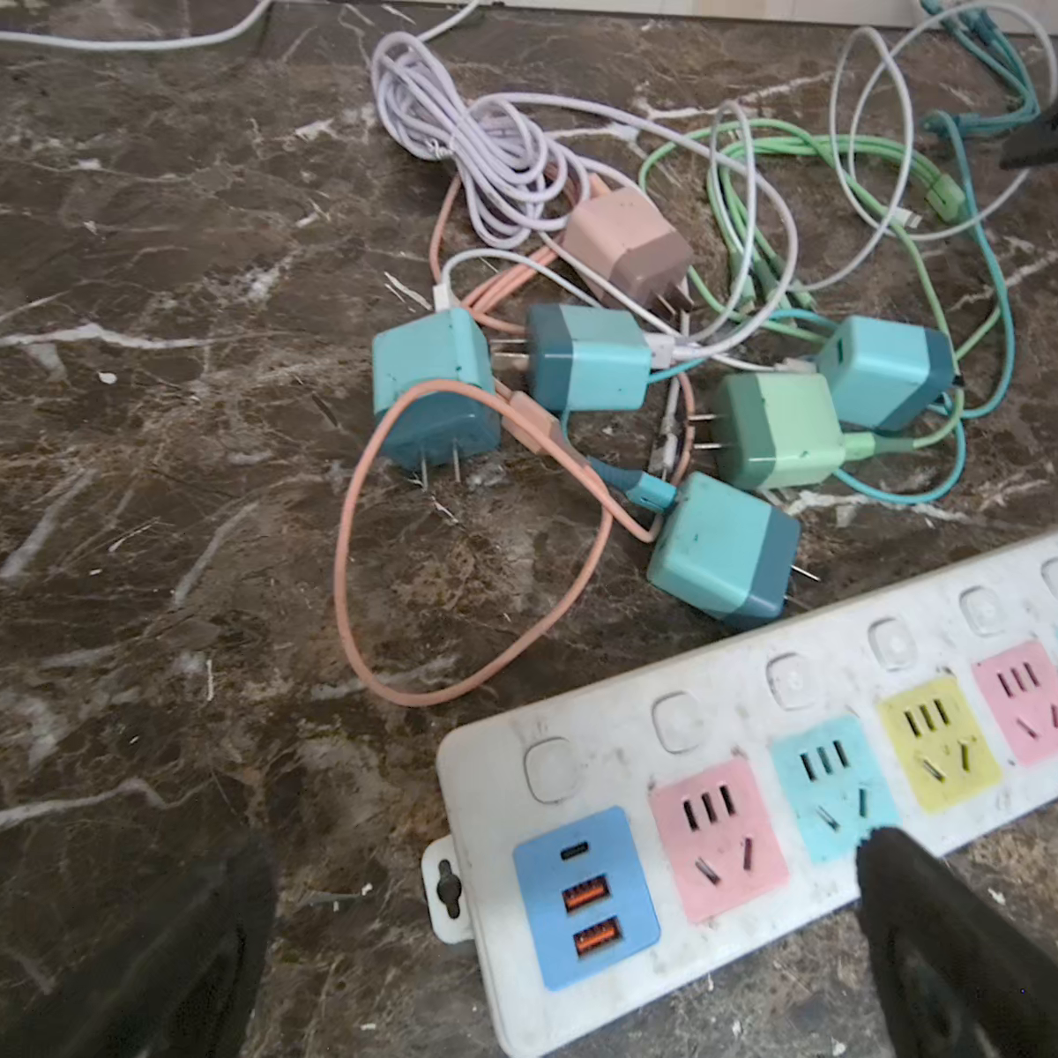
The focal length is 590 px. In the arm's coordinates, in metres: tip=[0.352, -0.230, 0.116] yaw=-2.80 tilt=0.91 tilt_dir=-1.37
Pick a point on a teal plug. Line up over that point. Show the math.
Teal plug: pixel (726, 545)
Going straight down, the gripper lands at: (507, 849)
Error right in the picture ≈ 0.074 m
Error up in the picture ≈ 0.089 m
Picture right, in the arm's axes = (cos(yaw), sin(yaw)) = (cos(-2.80), sin(-2.80)) = (-0.942, -0.335)
Picture up, in the arm's axes = (-sin(yaw), cos(yaw)) = (0.335, -0.942)
Move = error right × picture right + error up × picture up = 0.074 × (-0.942, -0.335) + 0.089 × (0.335, -0.942) = (-0.040, -0.109) m
Goal = tip + move = (0.352, -0.230) + (-0.040, -0.109) = (0.312, -0.339) m
Distance to move = √((-0.040)² + (-0.109)²) = 0.116 m
Lined up to begin with (within 0.02 m)? 0.116 ≥ 0.02, so no
